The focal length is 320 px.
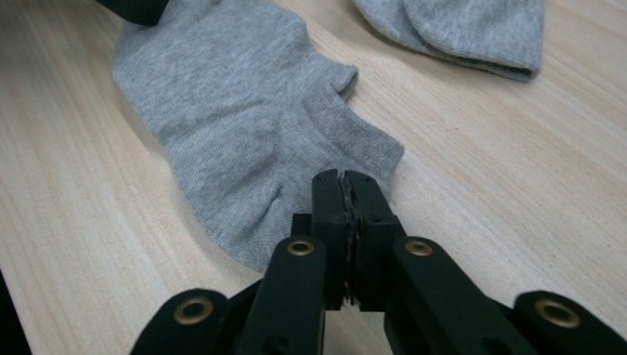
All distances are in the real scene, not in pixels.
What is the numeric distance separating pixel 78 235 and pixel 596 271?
17.9 centimetres

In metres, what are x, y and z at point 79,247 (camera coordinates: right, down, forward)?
(-0.085, 0.025, 0.116)

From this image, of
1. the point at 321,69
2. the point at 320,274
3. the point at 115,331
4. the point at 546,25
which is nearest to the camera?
the point at 320,274

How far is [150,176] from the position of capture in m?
0.126

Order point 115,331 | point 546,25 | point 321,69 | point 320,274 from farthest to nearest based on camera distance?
point 546,25 → point 321,69 → point 115,331 → point 320,274

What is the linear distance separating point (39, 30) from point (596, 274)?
26.2 centimetres

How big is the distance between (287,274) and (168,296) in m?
0.068

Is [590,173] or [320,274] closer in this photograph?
[320,274]

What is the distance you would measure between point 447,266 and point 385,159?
0.045m

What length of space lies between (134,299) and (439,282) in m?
0.099

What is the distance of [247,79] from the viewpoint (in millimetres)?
121

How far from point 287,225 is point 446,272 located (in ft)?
0.154

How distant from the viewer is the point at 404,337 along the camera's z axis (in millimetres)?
64

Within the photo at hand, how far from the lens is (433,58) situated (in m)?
0.143

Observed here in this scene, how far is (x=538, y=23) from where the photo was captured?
13.4 cm

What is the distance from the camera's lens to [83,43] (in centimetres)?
15.8

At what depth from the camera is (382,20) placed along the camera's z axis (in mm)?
142

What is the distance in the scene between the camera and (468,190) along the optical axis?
0.117 metres

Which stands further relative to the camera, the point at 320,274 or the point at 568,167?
the point at 568,167

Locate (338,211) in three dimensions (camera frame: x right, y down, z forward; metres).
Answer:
(0.006, 0.008, 0.077)

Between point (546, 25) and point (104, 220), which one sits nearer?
point (104, 220)

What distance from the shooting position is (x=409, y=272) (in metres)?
0.061

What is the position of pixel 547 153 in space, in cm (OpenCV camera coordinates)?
(8.9, -0.9, 12.2)
